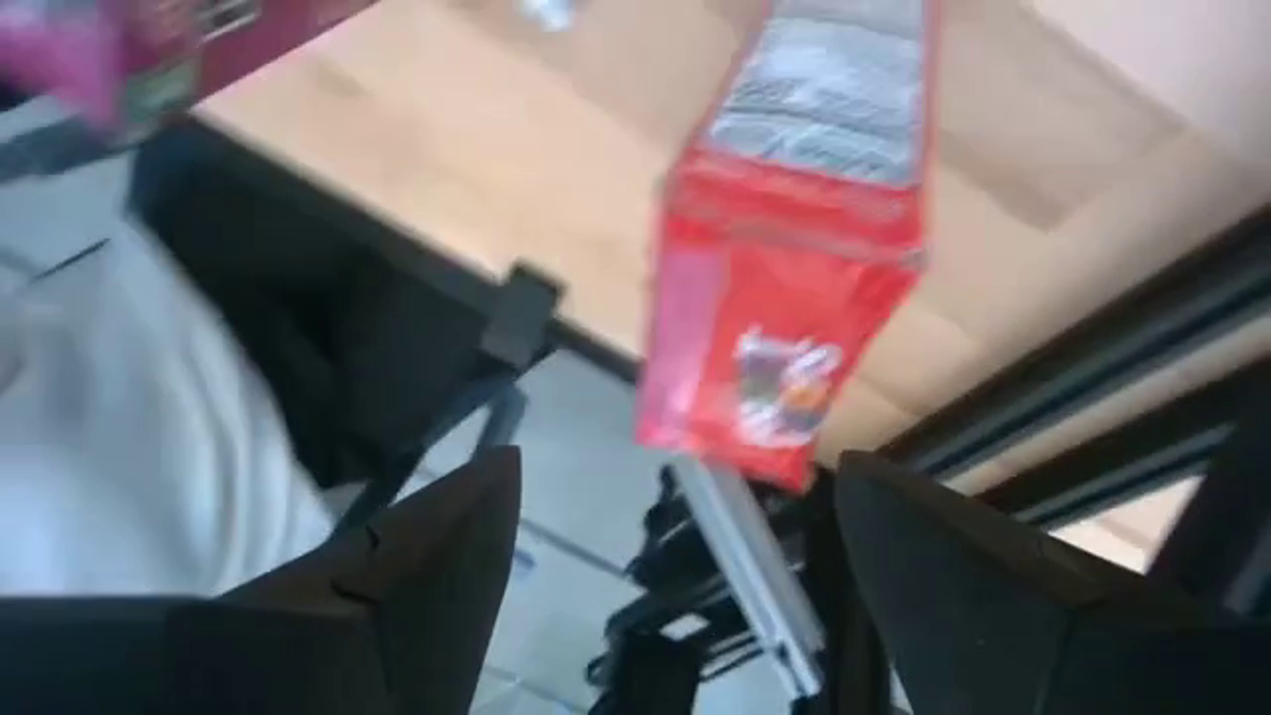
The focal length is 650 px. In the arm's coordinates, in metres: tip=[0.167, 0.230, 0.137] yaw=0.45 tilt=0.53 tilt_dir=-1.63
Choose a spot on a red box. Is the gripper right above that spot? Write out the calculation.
Red box: at (795, 259)
Going straight down, the gripper lands at: (720, 369)
Offset right in the image ≈ 0.009 m
Offset up in the image ≈ 0.027 m
Image right, in the arm's axes = (cos(yaw), sin(yaw)) = (cos(0.45), sin(0.45)) = (0.900, 0.435)
Image up, in the arm's axes = (-sin(yaw), cos(yaw)) = (-0.435, 0.900)
Move = offset right × image right + offset up × image up = 0.009 × (0.900, 0.435) + 0.027 × (-0.435, 0.900) = (-0.004, 0.028) m
Goal = tip + move = (0.167, 0.230) + (-0.004, 0.028) = (0.163, 0.258) m
Distance to move = √((-0.004)² + 0.028²) = 0.028 m
Lined up (within 0.02 m)? 0.028 ≥ 0.02, so no
